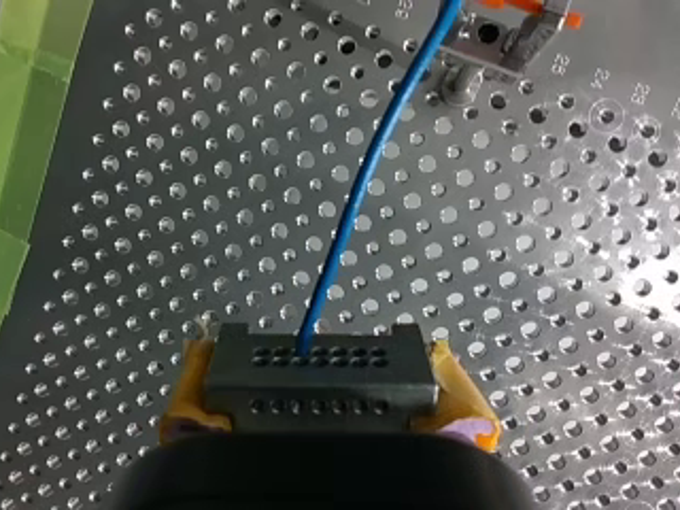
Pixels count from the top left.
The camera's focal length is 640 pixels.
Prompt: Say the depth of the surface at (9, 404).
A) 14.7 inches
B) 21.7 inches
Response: A

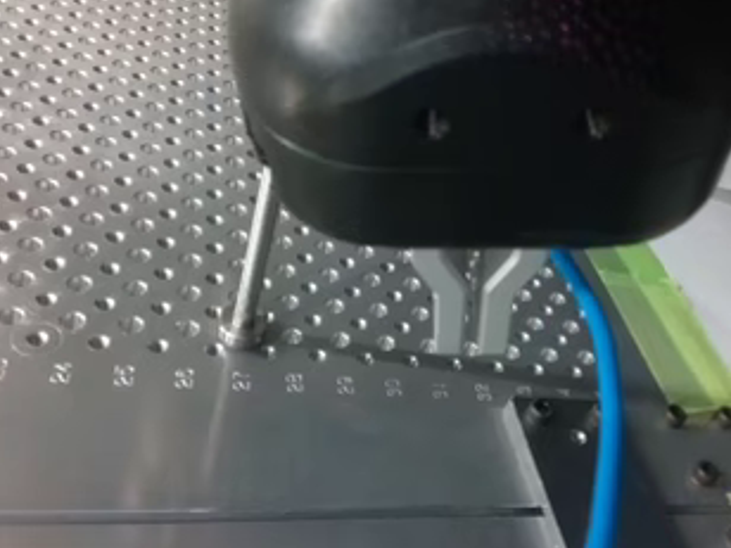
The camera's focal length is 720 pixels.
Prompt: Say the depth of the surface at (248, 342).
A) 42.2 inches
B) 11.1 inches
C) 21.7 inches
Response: B

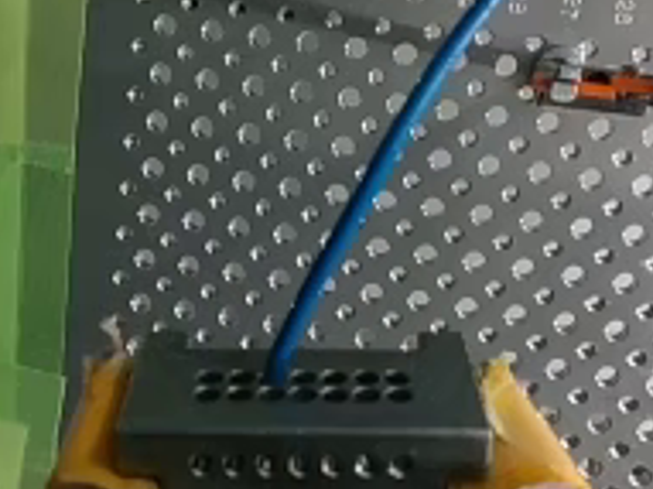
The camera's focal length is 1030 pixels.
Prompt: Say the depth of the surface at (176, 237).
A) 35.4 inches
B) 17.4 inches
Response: B

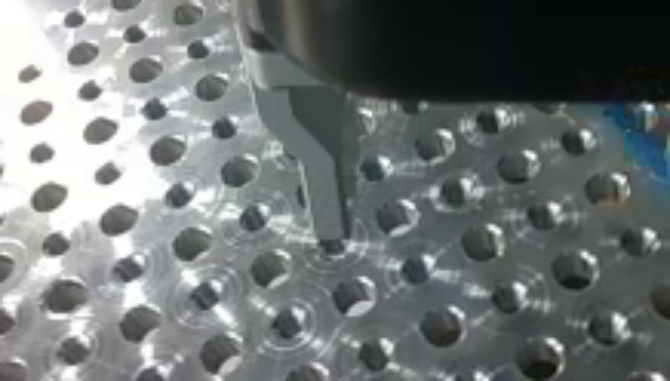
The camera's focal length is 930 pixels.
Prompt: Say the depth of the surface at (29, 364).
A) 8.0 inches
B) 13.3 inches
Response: A

